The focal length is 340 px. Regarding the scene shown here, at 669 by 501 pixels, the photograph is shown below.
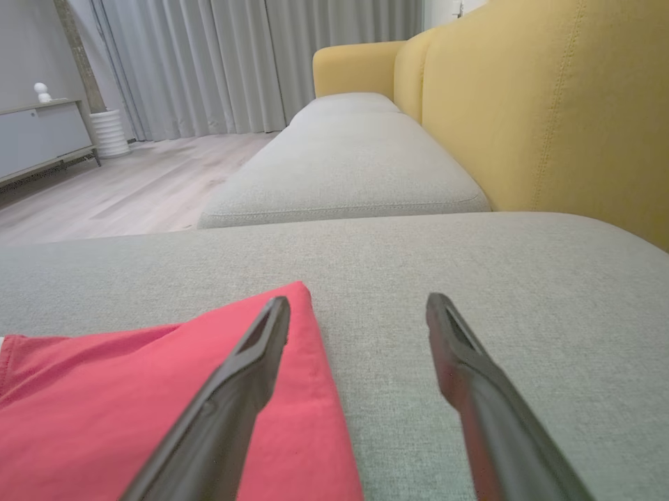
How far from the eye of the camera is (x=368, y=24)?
10.632 feet

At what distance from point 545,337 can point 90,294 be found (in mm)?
377

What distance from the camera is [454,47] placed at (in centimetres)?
97.4

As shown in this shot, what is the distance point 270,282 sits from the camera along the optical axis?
30.3 centimetres

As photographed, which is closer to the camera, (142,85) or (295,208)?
(295,208)

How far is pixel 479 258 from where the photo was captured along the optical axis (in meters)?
0.32

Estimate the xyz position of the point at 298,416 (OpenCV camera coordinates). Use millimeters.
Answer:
(-18, 81, 162)

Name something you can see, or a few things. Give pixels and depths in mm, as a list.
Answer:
- yellow sofa backrest (575, 104): 475 mm

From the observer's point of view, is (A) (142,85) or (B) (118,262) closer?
(B) (118,262)

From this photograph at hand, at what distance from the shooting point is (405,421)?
7.04 inches

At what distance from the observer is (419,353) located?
8.60 inches

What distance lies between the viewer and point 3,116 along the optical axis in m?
2.05

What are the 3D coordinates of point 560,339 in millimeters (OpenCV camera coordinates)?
(155, 61, 221)

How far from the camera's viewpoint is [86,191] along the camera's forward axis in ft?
7.14

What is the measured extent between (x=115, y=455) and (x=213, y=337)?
0.245 feet

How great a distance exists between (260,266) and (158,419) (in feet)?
0.60

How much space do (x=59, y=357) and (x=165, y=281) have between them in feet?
0.40

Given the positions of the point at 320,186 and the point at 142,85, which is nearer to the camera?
the point at 320,186
